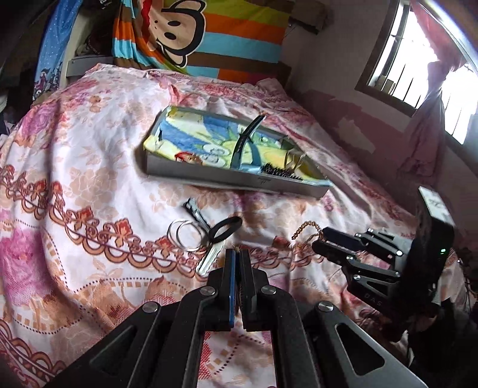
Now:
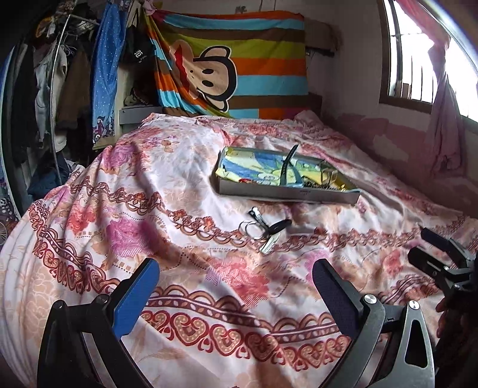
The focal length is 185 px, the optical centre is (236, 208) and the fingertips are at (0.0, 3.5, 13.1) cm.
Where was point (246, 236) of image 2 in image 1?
[177, 248]
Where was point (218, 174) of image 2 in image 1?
[146, 146]
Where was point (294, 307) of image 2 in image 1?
[248, 385]
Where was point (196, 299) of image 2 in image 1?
out of view
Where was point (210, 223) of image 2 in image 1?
[125, 230]
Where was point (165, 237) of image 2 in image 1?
[57, 273]
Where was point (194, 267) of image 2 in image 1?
[100, 332]
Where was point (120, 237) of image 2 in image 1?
[9, 272]
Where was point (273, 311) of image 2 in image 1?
out of view
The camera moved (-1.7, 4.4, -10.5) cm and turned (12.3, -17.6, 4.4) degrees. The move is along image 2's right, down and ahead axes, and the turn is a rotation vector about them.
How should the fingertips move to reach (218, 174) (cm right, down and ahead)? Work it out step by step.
In image 1: (146, 146)
Lens distortion: too large to triangulate
Depth by eye ≈ 37.2 cm
Right of the camera = (x - centre x) * depth / focal length = (218 - 236) * 37.2 / 185 = -3.6 cm
Down from the camera = (y - centre y) * depth / focal length = (174 - 208) * 37.2 / 185 = -6.8 cm
From the fingertips = (right, down, depth) - fingertips = (-3.6, -6.8, 37.2) - (0.0, 3.5, 13.1) = (-3.6, -10.3, 24.1) cm
Between the fingers? no
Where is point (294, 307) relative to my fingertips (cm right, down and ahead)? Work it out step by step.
In image 1: (248, 385)
Lens distortion: too large to triangulate
Depth by eye ≈ 15.5 cm
Right of the camera ≈ 5.7 cm
Down from the camera ≈ 9.7 cm
From the fingertips = (right, down, depth) - fingertips = (5.7, 9.7, 15.5) - (0.0, 3.5, 13.1) = (5.7, 6.2, 2.4) cm
Between the fingers? no
